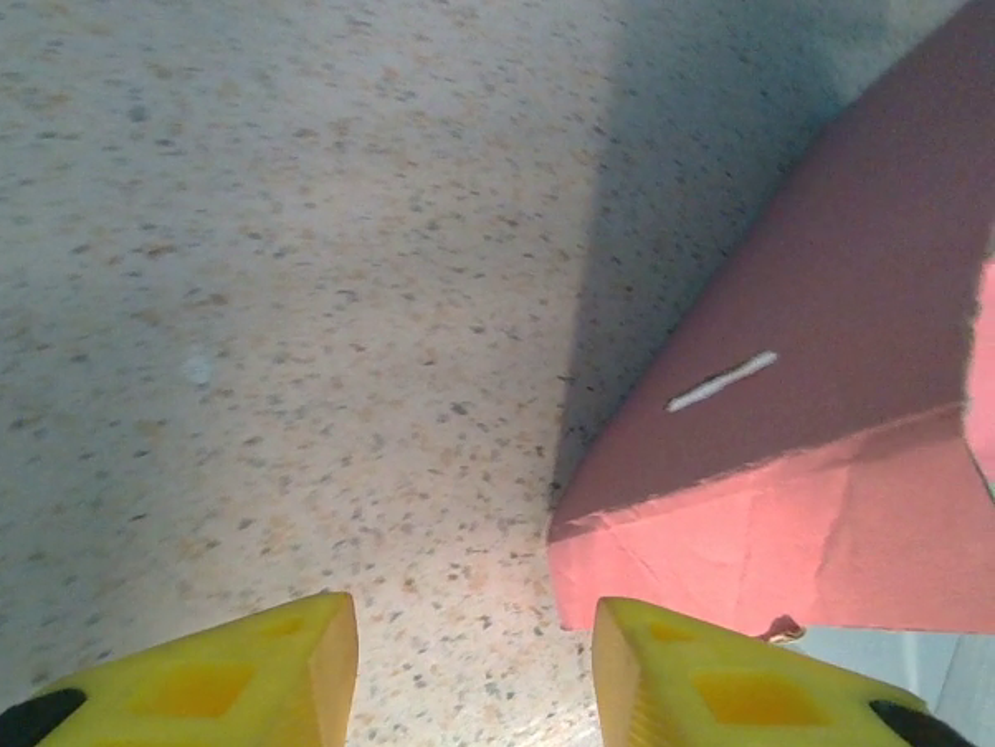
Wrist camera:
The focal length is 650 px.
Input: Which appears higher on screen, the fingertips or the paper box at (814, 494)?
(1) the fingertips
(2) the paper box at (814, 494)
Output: 2
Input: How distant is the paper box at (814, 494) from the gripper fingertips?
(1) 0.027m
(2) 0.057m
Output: 2
